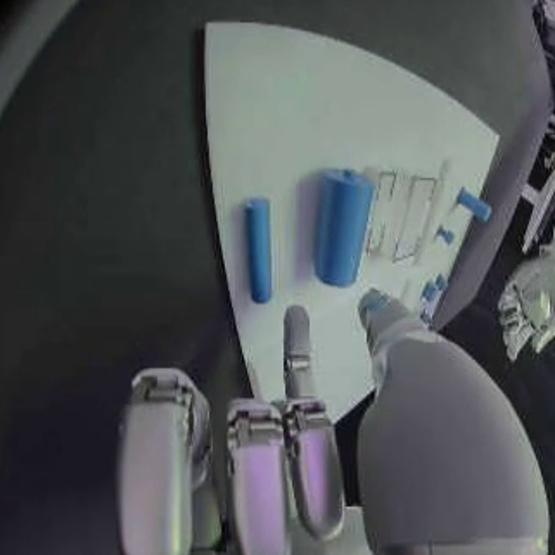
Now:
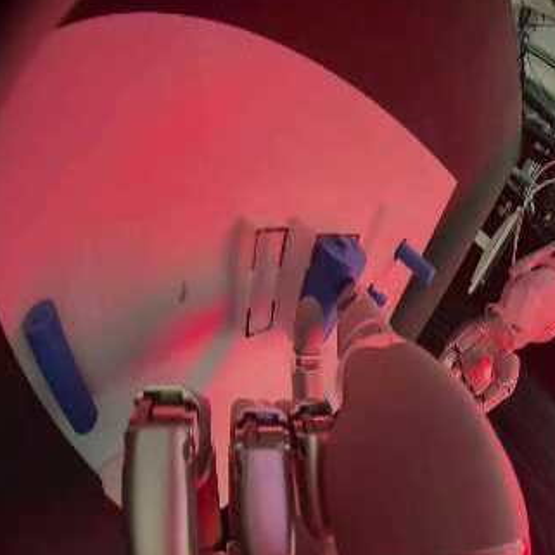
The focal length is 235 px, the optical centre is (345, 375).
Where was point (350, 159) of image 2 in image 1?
[425, 125]
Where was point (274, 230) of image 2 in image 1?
[387, 174]
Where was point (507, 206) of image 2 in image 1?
[552, 158]
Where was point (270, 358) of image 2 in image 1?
[374, 276]
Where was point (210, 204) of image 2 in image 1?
[355, 150]
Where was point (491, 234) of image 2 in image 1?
[539, 187]
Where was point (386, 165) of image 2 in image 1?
[447, 127]
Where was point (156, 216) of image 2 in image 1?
[328, 152]
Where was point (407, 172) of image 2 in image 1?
[460, 131]
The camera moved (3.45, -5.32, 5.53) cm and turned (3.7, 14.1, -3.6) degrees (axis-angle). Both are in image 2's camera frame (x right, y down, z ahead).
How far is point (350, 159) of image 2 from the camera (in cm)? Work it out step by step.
In image 1: (425, 125)
Lens distortion: too large to triangulate
Depth by eye ~ 11.1 cm
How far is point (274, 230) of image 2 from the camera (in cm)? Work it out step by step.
In image 1: (387, 174)
Lens distortion: too large to triangulate
Depth by eye ~ 10.6 cm
